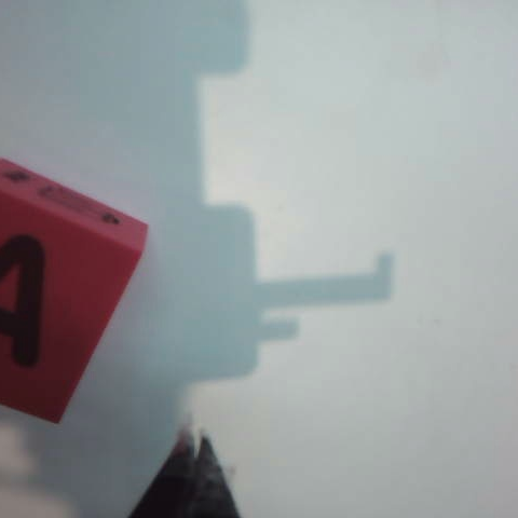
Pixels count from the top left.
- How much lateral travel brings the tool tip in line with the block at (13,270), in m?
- left 0.045 m
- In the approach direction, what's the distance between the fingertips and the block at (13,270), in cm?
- 3.4 cm
